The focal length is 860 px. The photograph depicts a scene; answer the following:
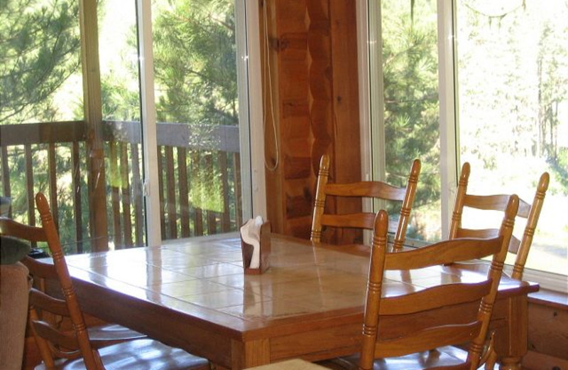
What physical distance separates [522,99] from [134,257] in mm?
1694

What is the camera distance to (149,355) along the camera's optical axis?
8.87ft

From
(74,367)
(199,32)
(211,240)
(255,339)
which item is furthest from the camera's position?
(199,32)

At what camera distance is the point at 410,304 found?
2.04m

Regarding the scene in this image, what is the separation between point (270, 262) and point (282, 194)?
1.51 meters

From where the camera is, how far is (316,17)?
14.2 ft

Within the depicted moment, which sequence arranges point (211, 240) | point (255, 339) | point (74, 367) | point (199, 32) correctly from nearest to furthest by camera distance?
point (255, 339), point (74, 367), point (211, 240), point (199, 32)

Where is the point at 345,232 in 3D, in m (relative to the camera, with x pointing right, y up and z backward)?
(0.32, -0.25, -4.46)

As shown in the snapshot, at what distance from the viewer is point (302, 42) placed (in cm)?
432

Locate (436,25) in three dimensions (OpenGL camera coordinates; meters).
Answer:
(0.69, 0.72, -3.86)

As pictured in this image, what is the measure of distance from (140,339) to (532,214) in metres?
1.34

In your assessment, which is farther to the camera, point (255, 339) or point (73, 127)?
point (73, 127)

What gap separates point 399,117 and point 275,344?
2.31m

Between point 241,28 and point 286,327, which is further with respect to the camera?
point 241,28

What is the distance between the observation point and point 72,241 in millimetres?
3922

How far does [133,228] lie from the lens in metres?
4.09

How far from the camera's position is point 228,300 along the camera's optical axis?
7.59ft

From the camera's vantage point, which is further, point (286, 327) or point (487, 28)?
point (487, 28)

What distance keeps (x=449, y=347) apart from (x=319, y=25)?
2.10 m

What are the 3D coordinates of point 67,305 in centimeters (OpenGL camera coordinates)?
(-62, -34, -244)

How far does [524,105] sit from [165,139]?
1.69 m

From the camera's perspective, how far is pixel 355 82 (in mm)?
4395

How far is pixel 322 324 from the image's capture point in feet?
6.85
